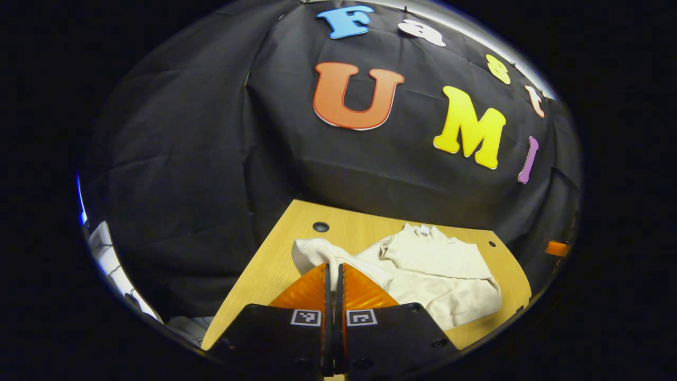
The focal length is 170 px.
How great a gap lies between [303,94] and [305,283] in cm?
63.0

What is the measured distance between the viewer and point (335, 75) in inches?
18.53

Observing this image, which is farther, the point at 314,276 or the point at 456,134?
the point at 456,134

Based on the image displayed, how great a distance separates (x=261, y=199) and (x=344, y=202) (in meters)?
0.373

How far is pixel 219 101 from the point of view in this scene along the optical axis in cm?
39.1

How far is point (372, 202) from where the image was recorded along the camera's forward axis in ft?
2.085

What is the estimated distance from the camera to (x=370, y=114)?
51.5 cm

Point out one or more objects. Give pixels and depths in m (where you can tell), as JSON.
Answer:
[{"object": "cream long-sleeved garment", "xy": [444, 275], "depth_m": 0.329}, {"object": "white desk", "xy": [100, 246]}, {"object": "wooden table", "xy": [264, 275], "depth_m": 0.294}]

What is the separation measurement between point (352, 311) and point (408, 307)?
0.028 metres

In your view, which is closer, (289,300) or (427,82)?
(289,300)

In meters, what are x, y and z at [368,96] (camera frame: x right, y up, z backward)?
(0.109, 0.384, -0.494)

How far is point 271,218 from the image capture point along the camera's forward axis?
730 mm

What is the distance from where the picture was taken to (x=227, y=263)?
0.627 metres

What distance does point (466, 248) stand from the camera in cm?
43.4

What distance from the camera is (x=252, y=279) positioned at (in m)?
0.276

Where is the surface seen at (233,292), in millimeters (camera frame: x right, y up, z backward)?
(-204, -220, -229)

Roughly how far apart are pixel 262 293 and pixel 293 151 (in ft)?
1.738

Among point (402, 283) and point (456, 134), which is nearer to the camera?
point (402, 283)
